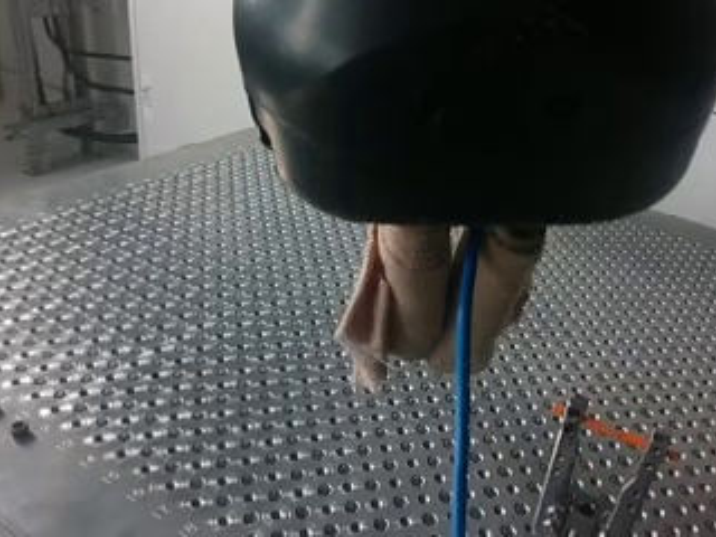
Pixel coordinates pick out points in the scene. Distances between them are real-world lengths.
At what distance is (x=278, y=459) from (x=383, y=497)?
0.068 meters

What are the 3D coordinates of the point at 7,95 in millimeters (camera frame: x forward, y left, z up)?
(2507, 1222, 606)

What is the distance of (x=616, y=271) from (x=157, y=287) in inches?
17.05

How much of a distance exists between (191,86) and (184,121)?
110 mm

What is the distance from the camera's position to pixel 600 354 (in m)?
0.539

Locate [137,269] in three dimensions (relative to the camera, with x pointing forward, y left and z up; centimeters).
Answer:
(58.9, 18.5, -0.1)

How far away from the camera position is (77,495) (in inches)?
14.98

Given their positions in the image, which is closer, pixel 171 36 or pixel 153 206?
pixel 153 206

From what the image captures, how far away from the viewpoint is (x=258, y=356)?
19.67 inches

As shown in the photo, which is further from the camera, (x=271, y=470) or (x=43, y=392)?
(x=43, y=392)

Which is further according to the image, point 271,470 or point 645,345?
point 645,345

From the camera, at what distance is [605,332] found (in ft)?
1.861

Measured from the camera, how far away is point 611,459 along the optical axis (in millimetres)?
433

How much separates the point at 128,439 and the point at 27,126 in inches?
80.87

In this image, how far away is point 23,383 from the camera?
0.456 metres

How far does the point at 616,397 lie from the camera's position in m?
0.491

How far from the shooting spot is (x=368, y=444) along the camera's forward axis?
42.9 cm
